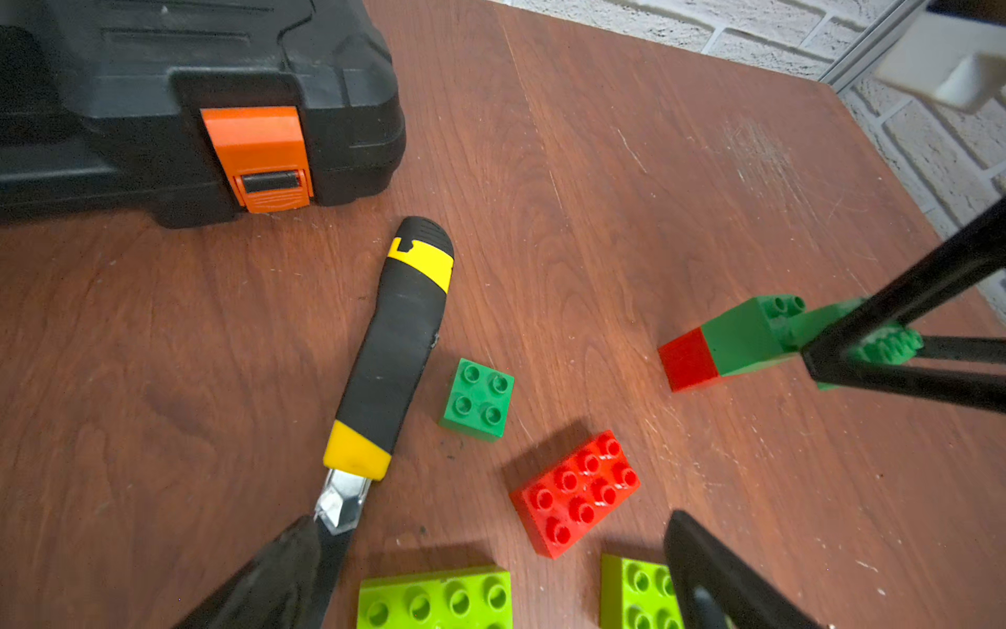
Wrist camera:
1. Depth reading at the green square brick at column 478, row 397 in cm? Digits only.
18.2
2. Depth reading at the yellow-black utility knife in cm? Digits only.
18.0
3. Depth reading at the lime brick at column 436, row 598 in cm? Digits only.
14.3
